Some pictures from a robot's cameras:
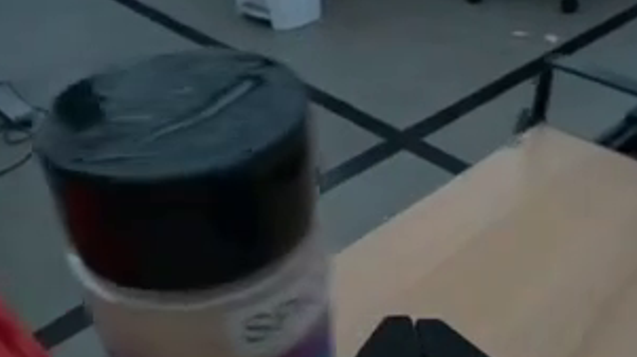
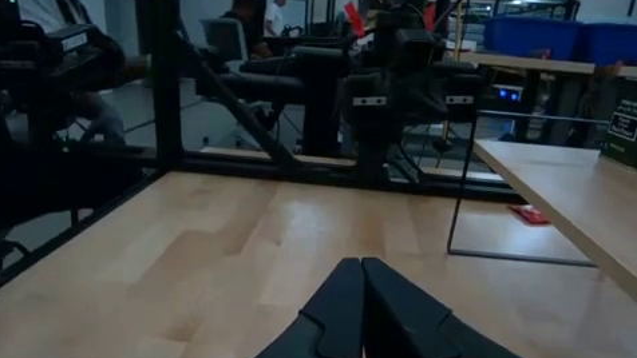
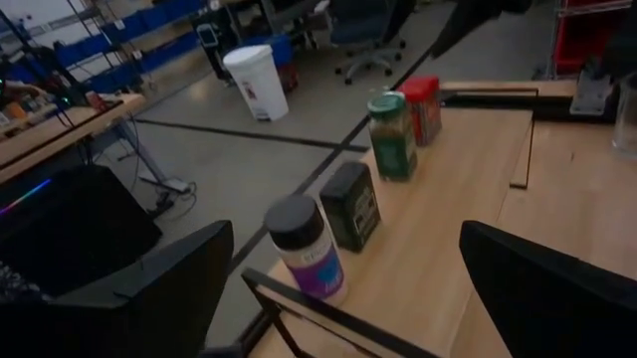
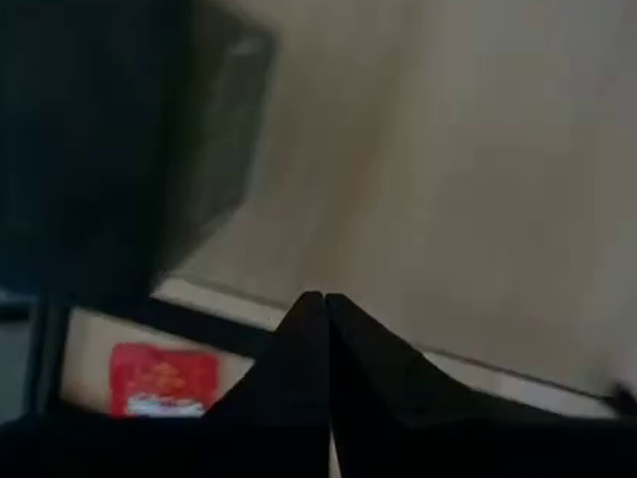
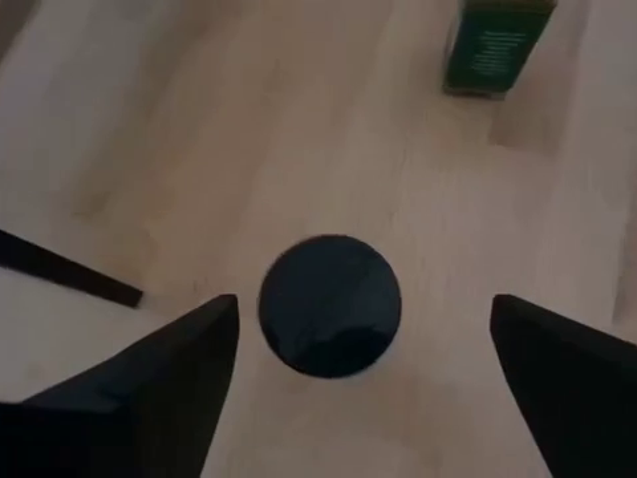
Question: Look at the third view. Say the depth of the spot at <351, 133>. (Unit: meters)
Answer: 2.4 m

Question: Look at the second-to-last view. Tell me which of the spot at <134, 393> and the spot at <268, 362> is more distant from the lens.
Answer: the spot at <134, 393>

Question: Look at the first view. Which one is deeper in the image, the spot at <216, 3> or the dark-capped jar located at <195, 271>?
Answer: the spot at <216, 3>

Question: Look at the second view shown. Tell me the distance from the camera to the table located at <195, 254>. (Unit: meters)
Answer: 0.5 m

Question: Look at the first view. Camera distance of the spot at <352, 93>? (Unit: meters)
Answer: 2.3 m

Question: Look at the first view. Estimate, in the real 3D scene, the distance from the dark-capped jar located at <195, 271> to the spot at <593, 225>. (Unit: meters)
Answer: 0.2 m

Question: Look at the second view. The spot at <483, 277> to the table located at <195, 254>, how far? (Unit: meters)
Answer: 0.3 m

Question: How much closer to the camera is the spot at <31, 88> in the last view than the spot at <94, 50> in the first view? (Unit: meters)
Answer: 2.4 m

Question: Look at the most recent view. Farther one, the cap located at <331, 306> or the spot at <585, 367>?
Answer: the cap located at <331, 306>

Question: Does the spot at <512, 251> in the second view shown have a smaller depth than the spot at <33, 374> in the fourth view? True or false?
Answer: false

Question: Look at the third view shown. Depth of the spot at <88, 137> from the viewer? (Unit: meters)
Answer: 2.1 m

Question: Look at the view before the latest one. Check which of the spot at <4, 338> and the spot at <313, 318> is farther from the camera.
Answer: the spot at <4, 338>

